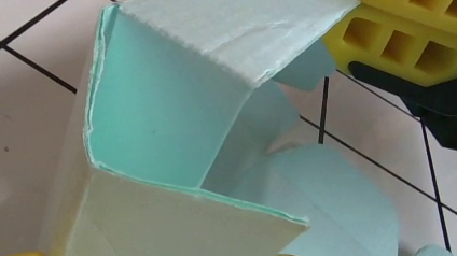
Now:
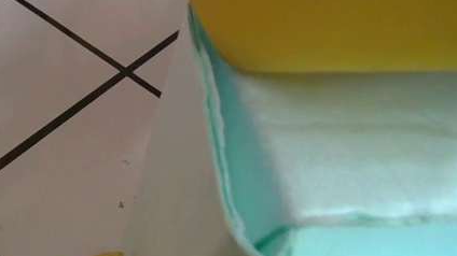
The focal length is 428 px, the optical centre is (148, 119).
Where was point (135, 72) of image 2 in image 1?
[9, 45]
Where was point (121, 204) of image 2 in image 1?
[6, 149]
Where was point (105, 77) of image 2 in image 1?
out of view
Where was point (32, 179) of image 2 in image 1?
out of view
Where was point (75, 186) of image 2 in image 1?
out of view
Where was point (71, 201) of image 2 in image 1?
out of view
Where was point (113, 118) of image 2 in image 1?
out of view
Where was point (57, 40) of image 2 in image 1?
out of view
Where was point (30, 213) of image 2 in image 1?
out of view
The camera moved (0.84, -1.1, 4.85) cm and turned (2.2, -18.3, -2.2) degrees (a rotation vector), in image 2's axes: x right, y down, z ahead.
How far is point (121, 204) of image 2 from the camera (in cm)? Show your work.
Same point in image 1: (6, 149)
Lens distortion: small
Without the rotation = (6, 149) rotated by (-2.2, 18.3, 2.2) degrees = (146, 161)
Parallax in y = 161 − 204 = -43 px
Pixels from centre = 161 − 119 = 42 px
Depth = (focal length × move down − pixels from centre × move ahead) / parallax = (428 × (-1.1) − 42 × 4.85) / (-43) = (-470.8 − 203.7) / (-43) = -674.5 / (-43) = 15.7 cm
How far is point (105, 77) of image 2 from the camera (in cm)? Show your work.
Same point in image 1: out of view, so can't triangulate
Depth ≈ 19.5 cm
